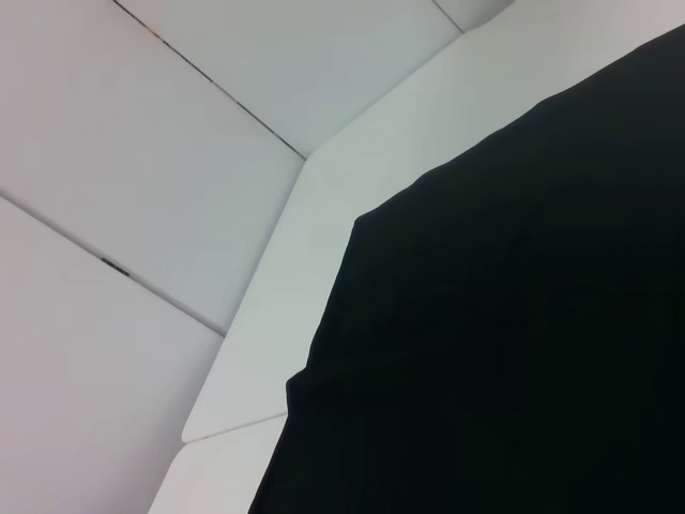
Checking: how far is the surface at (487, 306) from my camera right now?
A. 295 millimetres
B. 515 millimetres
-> B
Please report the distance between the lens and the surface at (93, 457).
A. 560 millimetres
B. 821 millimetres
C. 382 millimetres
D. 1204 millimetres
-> B
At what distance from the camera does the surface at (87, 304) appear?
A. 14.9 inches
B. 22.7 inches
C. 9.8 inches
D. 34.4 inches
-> D
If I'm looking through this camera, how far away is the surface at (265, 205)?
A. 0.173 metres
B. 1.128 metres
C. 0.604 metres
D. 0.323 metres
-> B
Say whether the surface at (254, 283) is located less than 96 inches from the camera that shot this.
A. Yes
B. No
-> A
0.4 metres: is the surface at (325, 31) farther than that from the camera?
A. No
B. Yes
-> B
